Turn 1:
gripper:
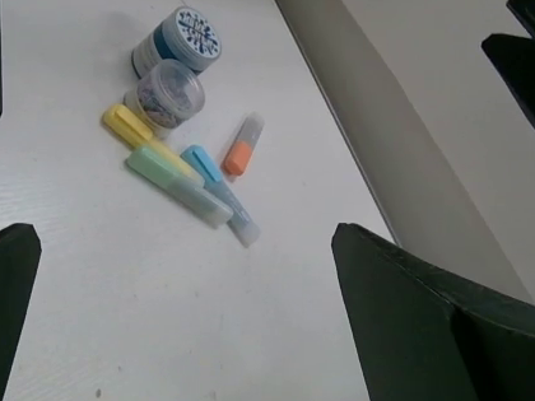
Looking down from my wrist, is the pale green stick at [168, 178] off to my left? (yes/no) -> yes
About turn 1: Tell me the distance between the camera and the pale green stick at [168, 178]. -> The camera is 18.1 in from the pale green stick at [168, 178].
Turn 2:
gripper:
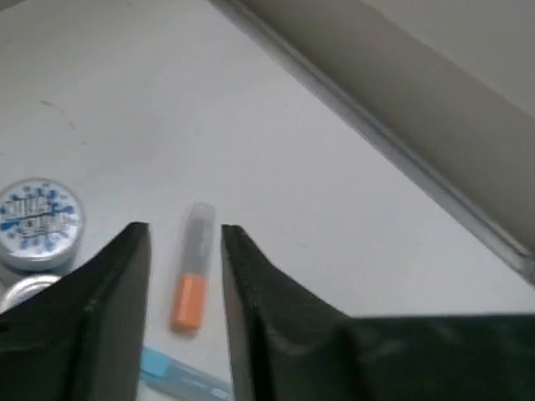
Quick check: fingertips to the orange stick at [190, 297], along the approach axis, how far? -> Roughly 4.0 in.
